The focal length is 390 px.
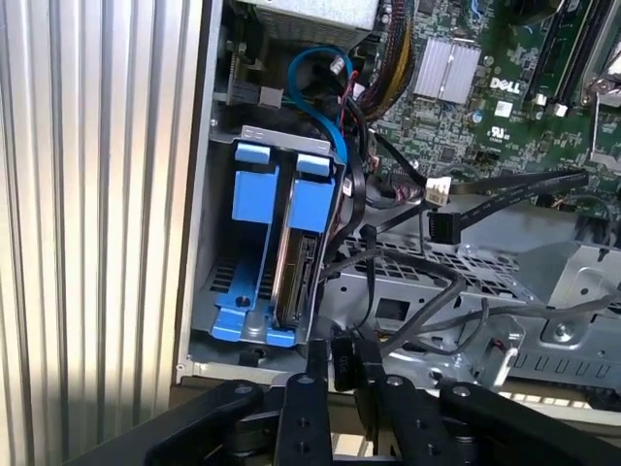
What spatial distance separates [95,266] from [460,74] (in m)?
0.370

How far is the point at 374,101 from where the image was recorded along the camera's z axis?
25.3 centimetres

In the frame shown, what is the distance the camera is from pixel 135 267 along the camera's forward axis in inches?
14.68

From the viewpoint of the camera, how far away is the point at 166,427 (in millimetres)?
89

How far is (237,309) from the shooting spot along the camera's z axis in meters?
0.245

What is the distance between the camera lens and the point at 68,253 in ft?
1.195

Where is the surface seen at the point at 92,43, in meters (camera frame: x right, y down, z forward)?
(-0.176, -0.156, 0.306)

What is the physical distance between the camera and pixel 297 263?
21.7 centimetres

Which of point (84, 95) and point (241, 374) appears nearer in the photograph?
point (241, 374)

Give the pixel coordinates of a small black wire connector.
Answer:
(345, 367)

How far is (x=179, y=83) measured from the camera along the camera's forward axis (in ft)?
1.050

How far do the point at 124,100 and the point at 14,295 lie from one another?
0.228m

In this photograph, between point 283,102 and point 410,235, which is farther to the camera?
point 410,235

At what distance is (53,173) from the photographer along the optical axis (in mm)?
338

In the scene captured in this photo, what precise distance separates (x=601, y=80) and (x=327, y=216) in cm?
27.6

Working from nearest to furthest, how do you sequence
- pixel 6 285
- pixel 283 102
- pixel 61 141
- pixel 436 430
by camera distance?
pixel 436 430 < pixel 283 102 < pixel 61 141 < pixel 6 285

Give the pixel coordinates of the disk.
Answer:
(294,282)

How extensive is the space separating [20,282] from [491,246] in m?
0.464

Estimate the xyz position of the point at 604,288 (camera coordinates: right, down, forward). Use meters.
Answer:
(0.223, 0.039, 0.288)
